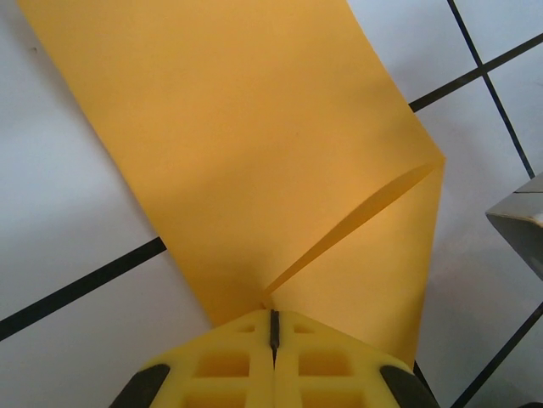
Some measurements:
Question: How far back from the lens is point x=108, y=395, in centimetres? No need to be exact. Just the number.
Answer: 8

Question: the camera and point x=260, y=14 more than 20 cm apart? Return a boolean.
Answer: false

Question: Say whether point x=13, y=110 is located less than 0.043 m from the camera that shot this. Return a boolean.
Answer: false

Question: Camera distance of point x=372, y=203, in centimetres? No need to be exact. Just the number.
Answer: 11

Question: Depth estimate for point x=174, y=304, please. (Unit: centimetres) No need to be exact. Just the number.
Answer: 9

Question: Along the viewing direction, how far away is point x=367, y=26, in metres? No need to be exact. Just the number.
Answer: 0.12

